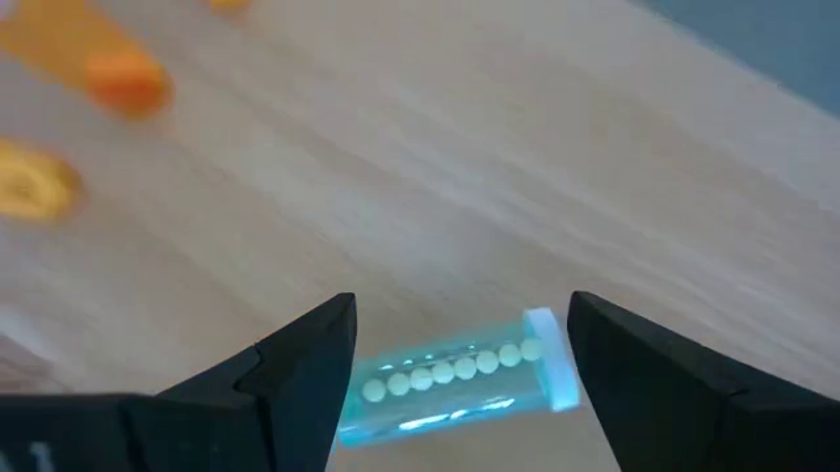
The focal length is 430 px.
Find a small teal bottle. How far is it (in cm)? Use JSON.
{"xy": [491, 374], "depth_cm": 12.3}
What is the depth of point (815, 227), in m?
0.13
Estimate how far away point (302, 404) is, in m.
0.07
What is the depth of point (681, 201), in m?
0.13
